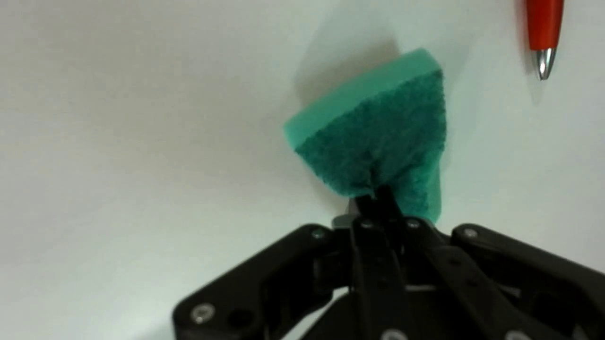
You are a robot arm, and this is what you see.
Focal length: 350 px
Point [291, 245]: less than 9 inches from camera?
Yes.
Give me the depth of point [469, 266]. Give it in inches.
Approx. 4 inches.
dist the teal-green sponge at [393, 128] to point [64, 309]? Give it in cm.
Approx. 19 centimeters.
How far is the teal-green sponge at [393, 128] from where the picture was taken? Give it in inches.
Approx. 6 inches.
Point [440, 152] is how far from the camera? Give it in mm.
Approx. 154 millimeters.
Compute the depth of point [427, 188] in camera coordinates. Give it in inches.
Approx. 6 inches.
